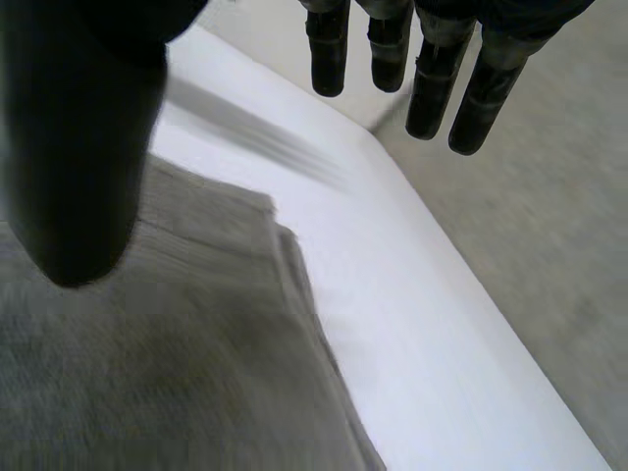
distance pixel 89,337 and pixel 250,388
Measure in millimetres. Leave out the unit. -> 93
closer to camera: pixel 435,275 or pixel 395,354? -> pixel 395,354
Depth to pixel 325,107, please. Measure in millimetres. Leave out the unit. -> 827
Pixel 250,388 vs pixel 606,127: is the first one farther from the camera? Write 1 for yes and 0 for no. -> 0
Estimate depth: pixel 472,331. Measure in millimetres. Leave out the unit. -> 515
Could you estimate how far pixel 89,337 is from the camera (millimetres)? Leave out the unit. -> 193
